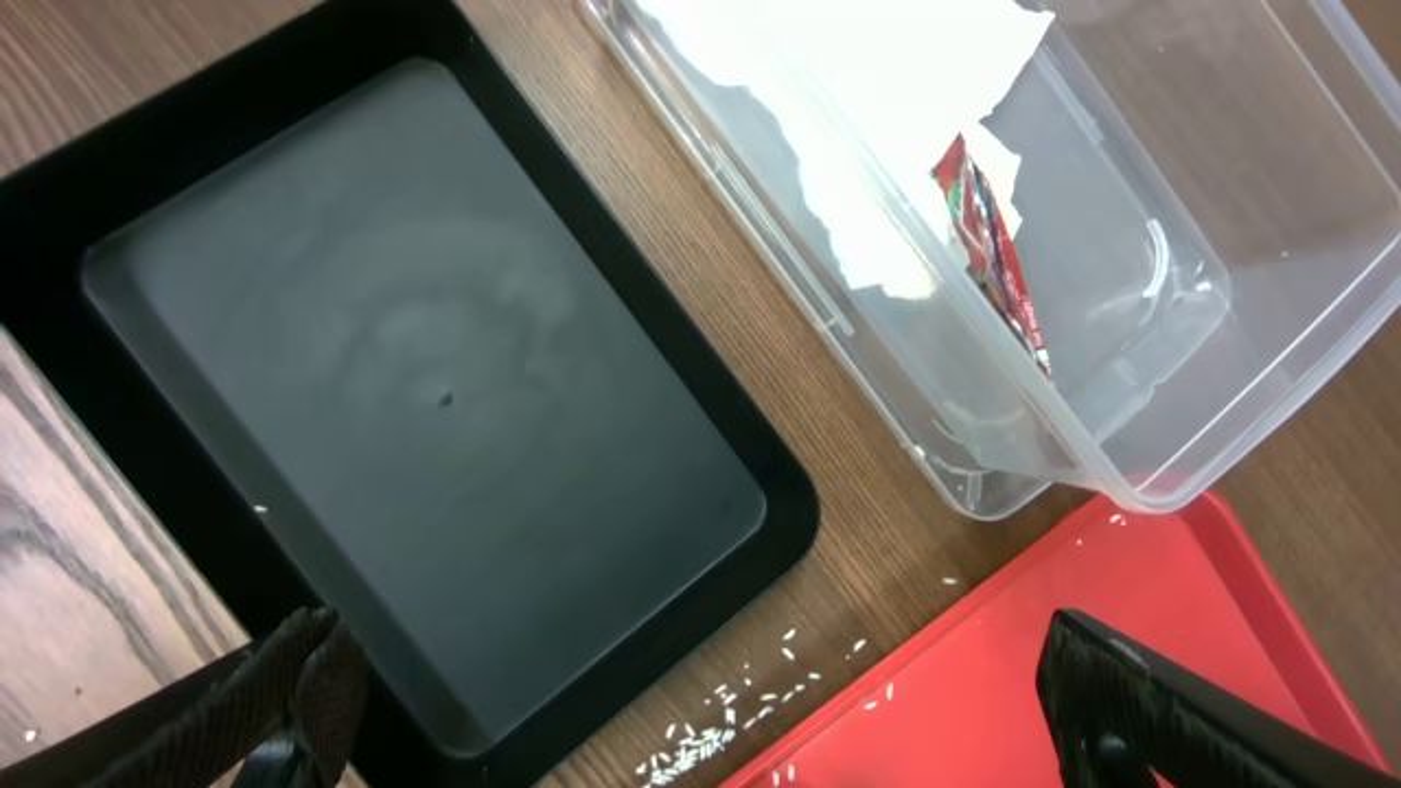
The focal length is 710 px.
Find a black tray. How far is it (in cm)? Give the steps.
Location: (353, 327)
Endpoints: (173, 91), (630, 698)
Size in the image = sqrt((630 - 173)**2 + (698 - 91)**2) = 760 px
Real size ~ 29.1 cm
Distance = focal length * real size / size in the image = 710 * 29.1 / 760 = 27.2 cm
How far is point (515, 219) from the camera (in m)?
0.300
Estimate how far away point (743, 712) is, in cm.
30.1
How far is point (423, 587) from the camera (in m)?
0.281
